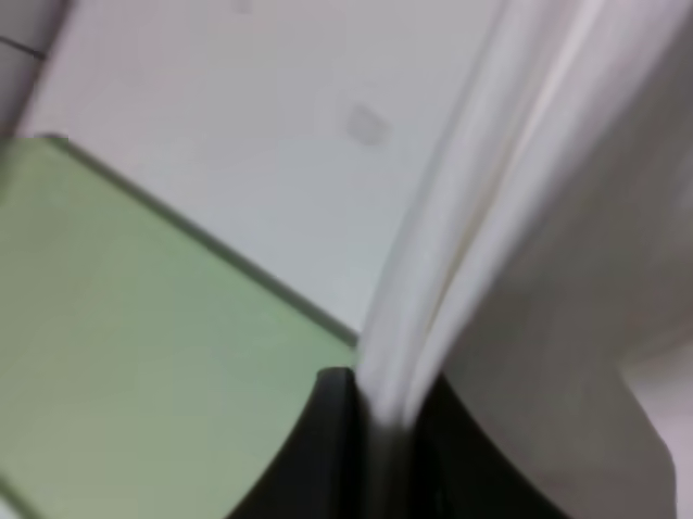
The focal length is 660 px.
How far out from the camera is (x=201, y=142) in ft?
1.487

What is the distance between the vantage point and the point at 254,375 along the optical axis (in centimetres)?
43.0

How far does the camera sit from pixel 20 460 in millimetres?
498

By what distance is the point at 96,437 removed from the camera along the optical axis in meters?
0.473

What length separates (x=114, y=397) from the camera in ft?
1.537

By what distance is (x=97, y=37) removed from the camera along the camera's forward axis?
48.7cm

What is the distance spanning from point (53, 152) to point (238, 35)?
169 mm

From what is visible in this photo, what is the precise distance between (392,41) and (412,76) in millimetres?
26

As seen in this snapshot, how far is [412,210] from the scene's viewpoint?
400 mm

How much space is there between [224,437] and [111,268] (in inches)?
5.70

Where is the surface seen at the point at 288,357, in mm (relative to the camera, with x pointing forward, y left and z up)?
(422, 37, -63)

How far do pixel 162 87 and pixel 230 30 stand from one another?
0.063 meters

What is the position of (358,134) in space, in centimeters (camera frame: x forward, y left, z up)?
(41.4, -0.8, 7.9)

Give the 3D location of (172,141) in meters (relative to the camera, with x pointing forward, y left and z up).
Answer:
(0.461, 0.121, 0.082)

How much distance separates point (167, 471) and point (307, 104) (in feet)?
0.862

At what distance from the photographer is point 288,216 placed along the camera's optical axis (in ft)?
1.405

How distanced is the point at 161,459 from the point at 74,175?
0.214 meters

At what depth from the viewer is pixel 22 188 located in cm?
50.4
